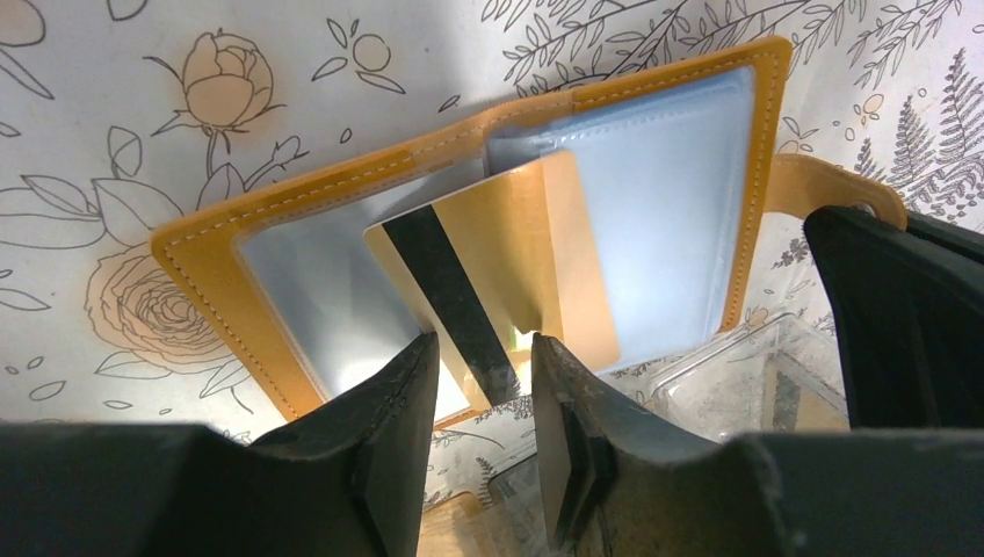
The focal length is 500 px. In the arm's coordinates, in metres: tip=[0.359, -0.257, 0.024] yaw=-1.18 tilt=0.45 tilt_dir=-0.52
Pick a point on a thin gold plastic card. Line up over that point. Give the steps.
Thin gold plastic card: at (500, 260)
Spot straight below the gripper: (484, 341)
Offset right in the image ≈ 0.004 m
Offset up in the image ≈ 0.029 m
Image right, in the arm's axes = (cos(yaw), sin(yaw)) = (cos(-1.18), sin(-1.18)) = (0.381, -0.925)
Image up, in the arm's axes = (-sin(yaw), cos(yaw)) = (0.925, 0.381)
Move = offset right * image right + offset up * image up = 0.004 * (0.381, -0.925) + 0.029 * (0.925, 0.381) = (0.028, 0.007) m
New position = tip + move = (0.359, -0.257) + (0.028, 0.007) = (0.387, -0.250) m
Length of the move = sqrt(0.028^2 + 0.007^2) = 0.029 m
Lined up before the move (within 0.02 m)? 0.029 >= 0.02, so no
